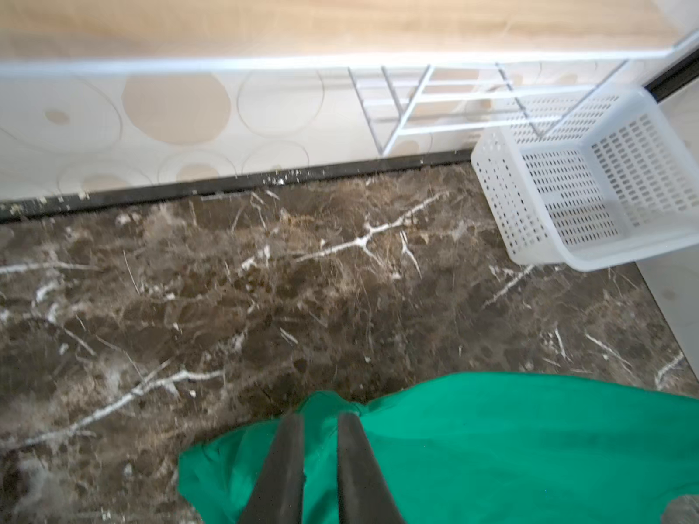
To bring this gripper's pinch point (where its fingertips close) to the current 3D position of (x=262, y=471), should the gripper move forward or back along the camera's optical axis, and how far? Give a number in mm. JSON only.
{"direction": "back", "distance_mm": 27}

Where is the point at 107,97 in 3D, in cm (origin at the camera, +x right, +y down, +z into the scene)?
(-23.3, -14.8, 25.8)

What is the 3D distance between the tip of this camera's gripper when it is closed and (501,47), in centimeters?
17.2

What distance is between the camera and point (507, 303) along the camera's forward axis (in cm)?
46.9

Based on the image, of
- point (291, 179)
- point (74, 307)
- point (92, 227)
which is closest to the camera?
point (74, 307)

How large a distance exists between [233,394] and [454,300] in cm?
31.8

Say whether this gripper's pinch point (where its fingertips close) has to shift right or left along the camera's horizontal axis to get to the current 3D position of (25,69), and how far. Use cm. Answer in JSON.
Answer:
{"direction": "left", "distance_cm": 8.9}

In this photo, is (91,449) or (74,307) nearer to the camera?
(91,449)

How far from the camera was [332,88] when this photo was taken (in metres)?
0.346

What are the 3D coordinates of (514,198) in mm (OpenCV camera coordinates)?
(230, -84, 442)

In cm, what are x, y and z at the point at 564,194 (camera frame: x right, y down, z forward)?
(38.4, -11.5, 57.6)

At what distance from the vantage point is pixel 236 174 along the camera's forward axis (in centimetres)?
41.3

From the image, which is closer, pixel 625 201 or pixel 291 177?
pixel 291 177

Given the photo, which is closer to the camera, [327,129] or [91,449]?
[91,449]

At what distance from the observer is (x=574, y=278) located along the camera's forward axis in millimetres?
525

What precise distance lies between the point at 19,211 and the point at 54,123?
128 millimetres

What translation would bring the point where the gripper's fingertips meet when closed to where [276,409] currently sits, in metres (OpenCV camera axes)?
(-0.073, 0.106, 0.231)

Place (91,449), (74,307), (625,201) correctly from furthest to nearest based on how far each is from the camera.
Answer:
1. (625,201)
2. (74,307)
3. (91,449)

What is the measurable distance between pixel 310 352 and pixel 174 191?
0.269m

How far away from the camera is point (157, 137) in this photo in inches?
12.41

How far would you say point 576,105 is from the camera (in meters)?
0.518

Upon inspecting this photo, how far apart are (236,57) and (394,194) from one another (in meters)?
0.383

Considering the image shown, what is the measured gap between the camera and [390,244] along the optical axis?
437mm

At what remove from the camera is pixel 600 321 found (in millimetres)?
514

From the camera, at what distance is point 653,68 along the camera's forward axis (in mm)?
528

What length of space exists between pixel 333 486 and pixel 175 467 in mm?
165

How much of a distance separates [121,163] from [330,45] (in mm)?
345
